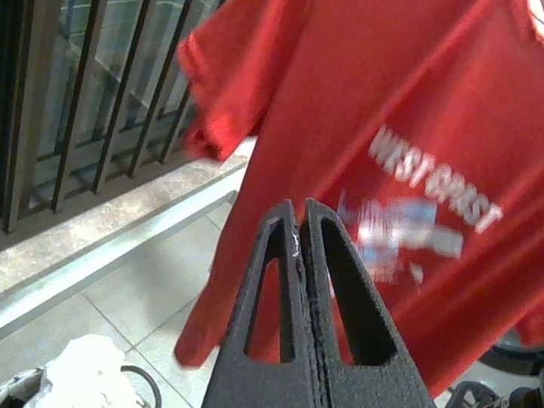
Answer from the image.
The surface at x=543, y=55 is at a depth of 0.394 m.
Comparing the surface at x=6, y=291 and the surface at x=175, y=86, the smaller distance from the camera belongs to the surface at x=6, y=291.
The actual distance between the crumpled white T-shirt at x=72, y=406 and the surface at x=543, y=55 is close to 0.912 m.
The crumpled white T-shirt at x=72, y=406 lies at roughly 0.887 m from the camera.
The distance from the surface at x=479, y=94 to the surface at x=175, y=86 is 1.007 m.
Seen from the camera, the surface at x=287, y=121 lies at a depth of 0.478 m.
Of the two, the surface at x=38, y=83 and the surface at x=433, y=179, the one nearest the camera is the surface at x=433, y=179.
